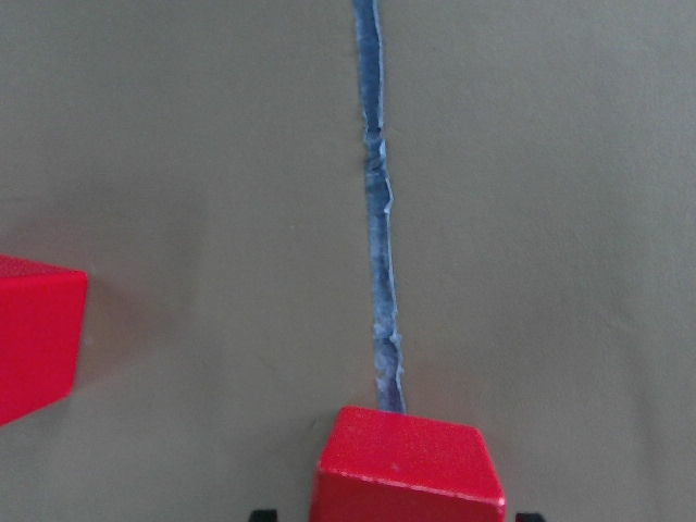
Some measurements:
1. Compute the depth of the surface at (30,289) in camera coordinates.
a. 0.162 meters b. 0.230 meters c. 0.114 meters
a
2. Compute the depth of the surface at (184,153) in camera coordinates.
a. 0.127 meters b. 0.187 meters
b
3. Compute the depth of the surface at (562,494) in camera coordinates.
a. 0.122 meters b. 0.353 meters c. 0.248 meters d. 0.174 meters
d
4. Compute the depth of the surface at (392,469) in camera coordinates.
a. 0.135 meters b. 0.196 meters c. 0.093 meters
a
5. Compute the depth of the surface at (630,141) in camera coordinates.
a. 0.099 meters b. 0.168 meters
b
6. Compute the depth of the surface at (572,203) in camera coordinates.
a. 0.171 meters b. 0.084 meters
a
